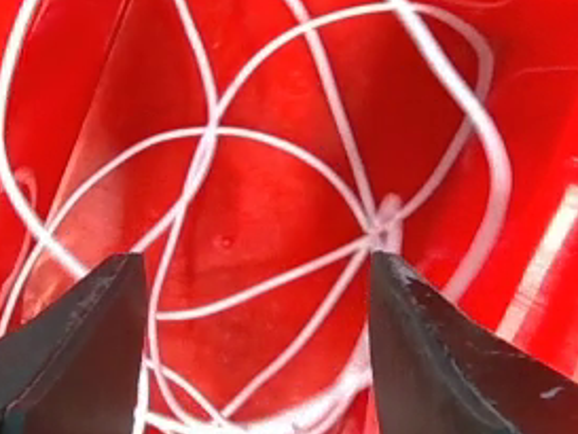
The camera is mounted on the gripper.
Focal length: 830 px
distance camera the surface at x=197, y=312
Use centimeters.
23.2 centimetres
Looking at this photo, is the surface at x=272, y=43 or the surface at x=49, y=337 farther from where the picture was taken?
The surface at x=272, y=43
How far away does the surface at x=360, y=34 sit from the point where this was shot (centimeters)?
22.2 centimetres
